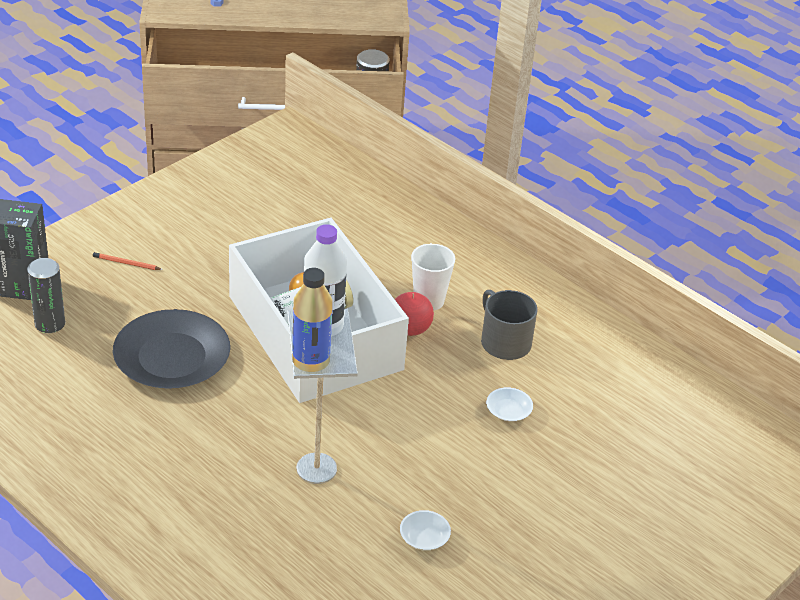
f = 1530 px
Input: I want to know how far the pencil seen at (x=126, y=261) is from the cup seen at (x=432, y=272). (in metres)
Output: Around 0.57 m.
Input: I want to know how far the spot at pixel (x=558, y=484) is from the bowl seen at (x=509, y=404). (in metres)
Output: Around 0.19 m.
Input: I want to know how far the can seen at (x=46, y=295) is from the spot at pixel (x=175, y=505). (in metres)
Output: Around 0.47 m.
Input: I want to know how far the spot at pixel (x=309, y=466) is from the spot at pixel (x=663, y=407). (in metres)
Output: Around 0.63 m.
